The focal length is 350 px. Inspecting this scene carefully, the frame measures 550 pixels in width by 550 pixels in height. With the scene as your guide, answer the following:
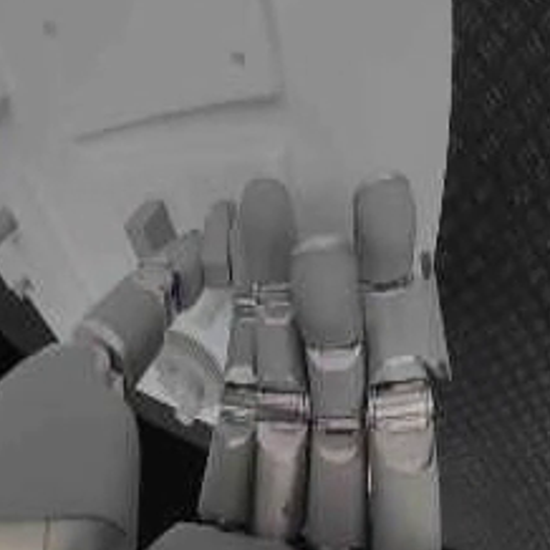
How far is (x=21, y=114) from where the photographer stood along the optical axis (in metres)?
0.150

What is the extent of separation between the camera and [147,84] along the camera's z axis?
0.111 m

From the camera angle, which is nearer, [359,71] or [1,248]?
[359,71]

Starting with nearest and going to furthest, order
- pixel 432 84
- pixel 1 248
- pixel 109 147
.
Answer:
pixel 432 84 < pixel 109 147 < pixel 1 248

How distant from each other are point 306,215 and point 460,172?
5.5 centimetres

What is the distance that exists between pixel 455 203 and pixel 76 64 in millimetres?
144

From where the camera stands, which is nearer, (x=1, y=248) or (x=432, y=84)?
(x=432, y=84)

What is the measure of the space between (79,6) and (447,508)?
318 mm

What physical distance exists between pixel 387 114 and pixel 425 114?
0.43 inches

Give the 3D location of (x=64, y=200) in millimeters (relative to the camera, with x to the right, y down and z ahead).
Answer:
(-125, -40, 181)

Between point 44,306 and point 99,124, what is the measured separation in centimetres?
27.4

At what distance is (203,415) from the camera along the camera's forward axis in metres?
0.295

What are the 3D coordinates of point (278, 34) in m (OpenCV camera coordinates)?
(0.004, -0.057, 0.095)

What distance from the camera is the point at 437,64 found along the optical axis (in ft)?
0.278

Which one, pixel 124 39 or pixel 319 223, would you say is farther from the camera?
pixel 319 223

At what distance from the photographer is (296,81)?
102 mm

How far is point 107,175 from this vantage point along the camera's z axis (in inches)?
5.65

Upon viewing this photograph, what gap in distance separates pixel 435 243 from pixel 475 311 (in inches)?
1.35

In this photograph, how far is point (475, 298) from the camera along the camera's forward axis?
0.125 metres

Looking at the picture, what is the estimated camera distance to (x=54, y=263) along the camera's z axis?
21.8 centimetres

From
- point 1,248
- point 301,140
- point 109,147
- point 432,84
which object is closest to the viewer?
point 432,84

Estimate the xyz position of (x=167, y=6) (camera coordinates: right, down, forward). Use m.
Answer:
(-0.029, -0.067, 0.091)

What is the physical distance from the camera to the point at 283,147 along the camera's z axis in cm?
11.2
